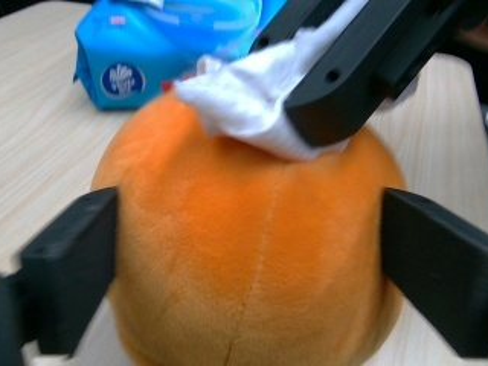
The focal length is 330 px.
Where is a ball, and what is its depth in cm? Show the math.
Pixel: (224, 200)
Opposite edges: (119, 227), (378, 227)
Size in the image = 378 - 119 = 259 px
Real size ≈ 6.6 cm
Distance = focal length · real size / size in the image = 330 · 6.6 / 259 = 8.4 cm
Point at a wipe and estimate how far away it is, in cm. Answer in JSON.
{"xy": [247, 99], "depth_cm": 7.5}
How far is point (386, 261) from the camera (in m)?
0.09
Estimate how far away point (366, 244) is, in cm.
8.1
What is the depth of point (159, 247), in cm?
7.9
